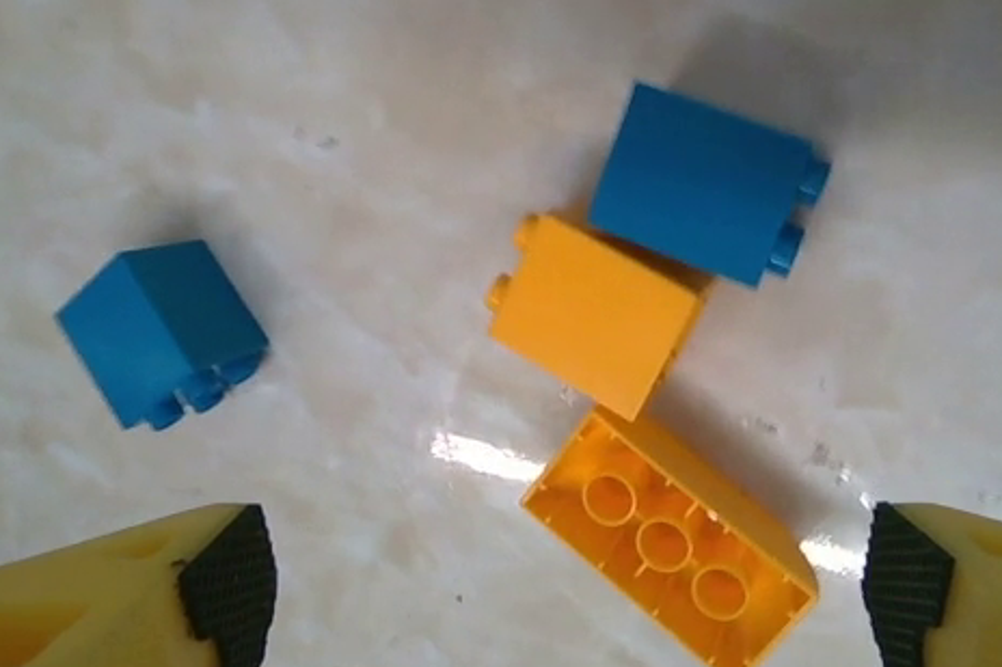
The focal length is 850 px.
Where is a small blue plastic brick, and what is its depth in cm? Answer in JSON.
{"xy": [160, 324], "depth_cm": 22.1}
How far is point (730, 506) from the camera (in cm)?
19.2
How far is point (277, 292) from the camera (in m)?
0.246
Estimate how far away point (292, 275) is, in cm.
24.4
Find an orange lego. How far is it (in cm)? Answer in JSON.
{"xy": [674, 534], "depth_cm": 19.6}
